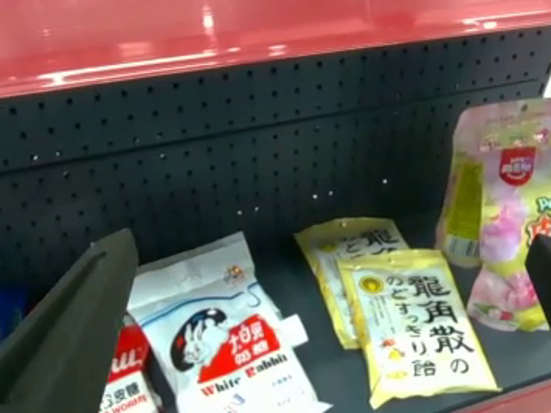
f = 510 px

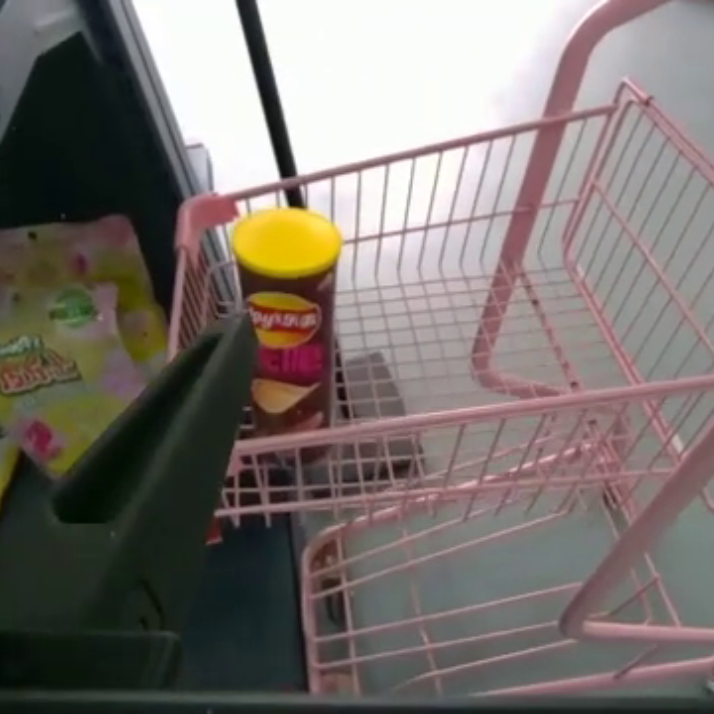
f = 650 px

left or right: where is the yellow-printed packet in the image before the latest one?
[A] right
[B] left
A
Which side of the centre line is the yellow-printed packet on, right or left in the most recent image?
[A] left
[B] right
A
